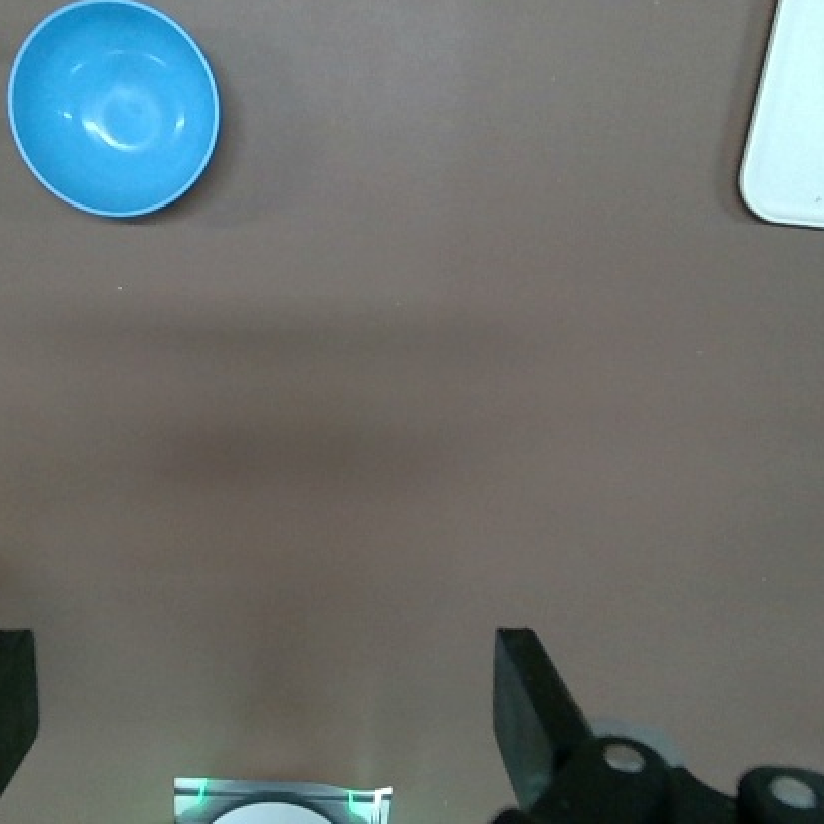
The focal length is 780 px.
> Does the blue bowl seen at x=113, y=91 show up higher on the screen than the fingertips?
Yes.
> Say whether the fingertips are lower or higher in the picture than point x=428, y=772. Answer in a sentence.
In the picture, the fingertips appear higher than point x=428, y=772.
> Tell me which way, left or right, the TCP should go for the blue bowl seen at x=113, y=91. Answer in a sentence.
Compared with the jaws, the blue bowl seen at x=113, y=91 is off to the left.
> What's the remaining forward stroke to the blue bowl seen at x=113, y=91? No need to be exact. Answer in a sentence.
The axial distance from the jaws to the blue bowl seen at x=113, y=91 is 38 cm.
